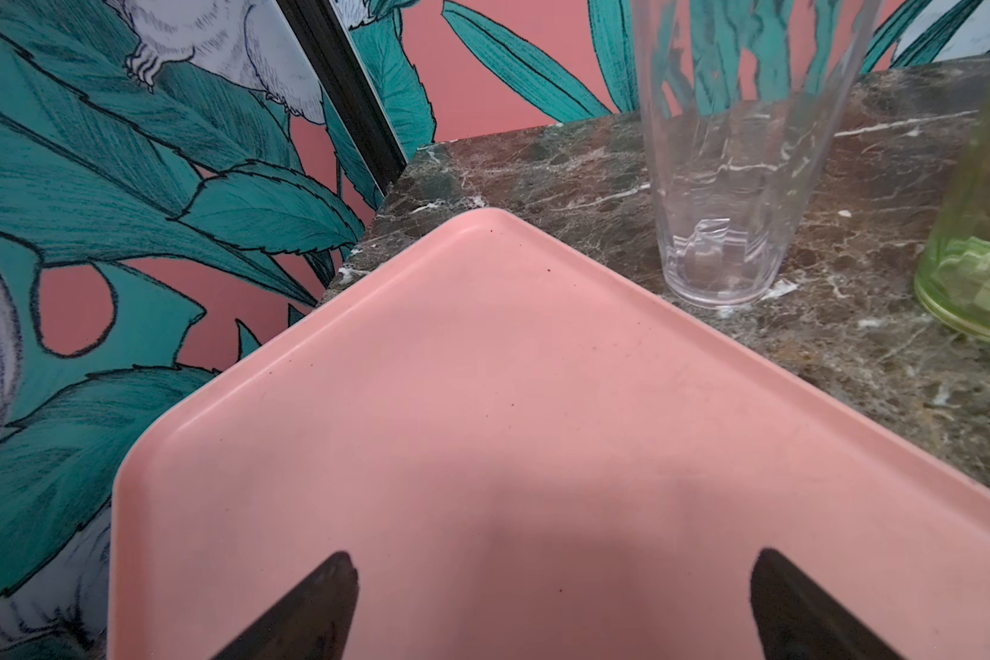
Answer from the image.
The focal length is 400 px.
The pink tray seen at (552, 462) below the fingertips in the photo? No.
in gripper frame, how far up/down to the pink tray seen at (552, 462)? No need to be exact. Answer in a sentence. The TCP, moving up or down in the end effector's frame to center on the pink tray seen at (552, 462), needs to go 0.04m down.
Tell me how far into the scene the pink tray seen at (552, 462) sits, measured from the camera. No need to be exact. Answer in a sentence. The pink tray seen at (552, 462) lies at roughly 0.18m from the camera.
